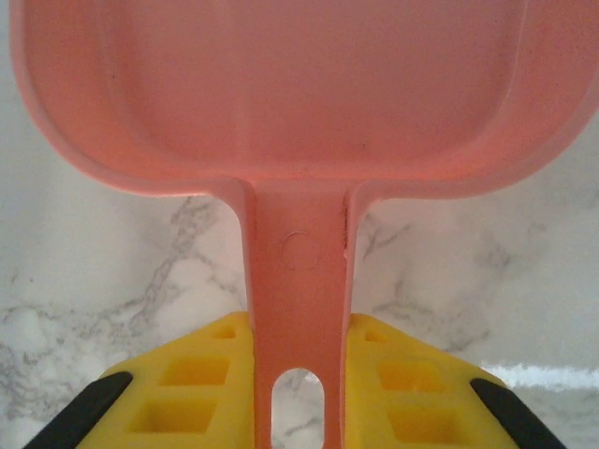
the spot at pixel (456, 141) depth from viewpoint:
11.0 centimetres.
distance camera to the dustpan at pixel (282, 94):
11.5 centimetres.
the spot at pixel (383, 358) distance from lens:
7.3 centimetres.
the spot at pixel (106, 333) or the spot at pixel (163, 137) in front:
The spot at pixel (163, 137).
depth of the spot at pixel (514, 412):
5.8 centimetres.
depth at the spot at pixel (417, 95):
11.0 centimetres.
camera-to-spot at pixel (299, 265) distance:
8.6 centimetres.
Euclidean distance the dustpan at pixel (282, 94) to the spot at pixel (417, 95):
4.2 centimetres.
